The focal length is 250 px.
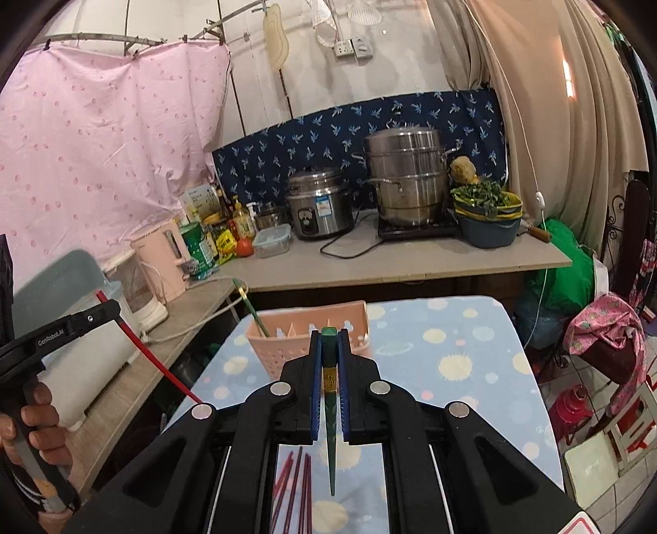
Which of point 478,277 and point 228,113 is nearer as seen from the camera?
point 478,277

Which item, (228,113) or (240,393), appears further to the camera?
(228,113)

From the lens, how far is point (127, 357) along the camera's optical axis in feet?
1.50

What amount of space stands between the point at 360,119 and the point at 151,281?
1.03 meters

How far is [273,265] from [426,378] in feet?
2.09

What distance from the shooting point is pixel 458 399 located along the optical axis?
32.7cm

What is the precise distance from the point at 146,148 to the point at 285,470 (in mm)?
1179

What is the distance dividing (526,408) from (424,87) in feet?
4.22

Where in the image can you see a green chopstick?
(329,335)

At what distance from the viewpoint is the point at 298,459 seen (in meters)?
0.30

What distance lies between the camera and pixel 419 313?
0.54 m

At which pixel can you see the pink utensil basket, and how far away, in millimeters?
[312,321], 406 millimeters

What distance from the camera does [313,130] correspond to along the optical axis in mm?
1018

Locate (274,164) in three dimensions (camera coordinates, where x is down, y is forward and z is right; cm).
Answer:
(-55.1, 114.7, -27.6)

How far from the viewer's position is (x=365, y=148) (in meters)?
0.78

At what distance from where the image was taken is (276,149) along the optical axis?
1098 mm

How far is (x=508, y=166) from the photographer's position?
801mm

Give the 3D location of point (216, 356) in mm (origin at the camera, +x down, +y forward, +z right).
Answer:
(197, 560, -279)

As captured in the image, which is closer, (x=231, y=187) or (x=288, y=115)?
(x=288, y=115)
